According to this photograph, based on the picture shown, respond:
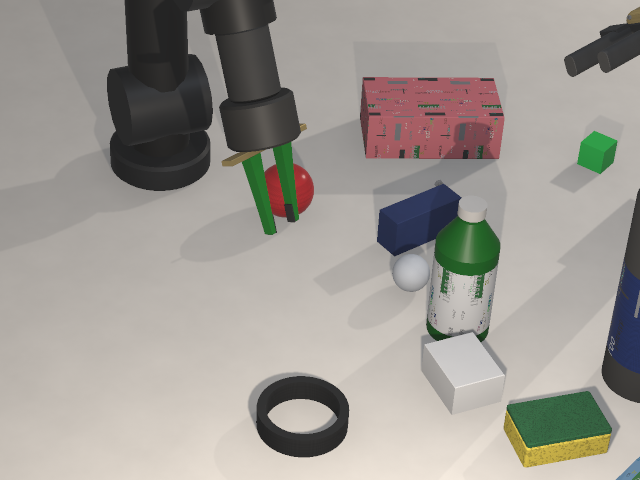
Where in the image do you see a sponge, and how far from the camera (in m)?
(557, 429), 1.621 m

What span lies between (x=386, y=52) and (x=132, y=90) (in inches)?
18.78

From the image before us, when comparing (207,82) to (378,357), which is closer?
(378,357)

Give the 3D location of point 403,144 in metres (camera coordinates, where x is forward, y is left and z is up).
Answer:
(2.032, -0.105, 0.120)

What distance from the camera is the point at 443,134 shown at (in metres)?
2.026

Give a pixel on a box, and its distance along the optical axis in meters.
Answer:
[462,373], 1.674 meters

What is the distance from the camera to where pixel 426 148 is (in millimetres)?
2038

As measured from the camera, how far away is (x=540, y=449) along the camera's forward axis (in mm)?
1612

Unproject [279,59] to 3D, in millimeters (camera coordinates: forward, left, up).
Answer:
(2222, 56, 248)

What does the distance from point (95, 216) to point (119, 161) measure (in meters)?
0.082

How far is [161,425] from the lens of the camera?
64.94 inches

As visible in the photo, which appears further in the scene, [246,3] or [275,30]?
[275,30]

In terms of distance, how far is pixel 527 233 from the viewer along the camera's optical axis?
1.934 metres

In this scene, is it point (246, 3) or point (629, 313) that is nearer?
point (246, 3)

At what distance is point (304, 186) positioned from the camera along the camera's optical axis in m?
1.904

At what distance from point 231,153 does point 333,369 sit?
1.365ft

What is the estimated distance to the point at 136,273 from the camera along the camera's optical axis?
6.040 feet

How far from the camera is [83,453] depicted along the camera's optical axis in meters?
1.613

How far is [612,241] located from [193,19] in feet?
2.350
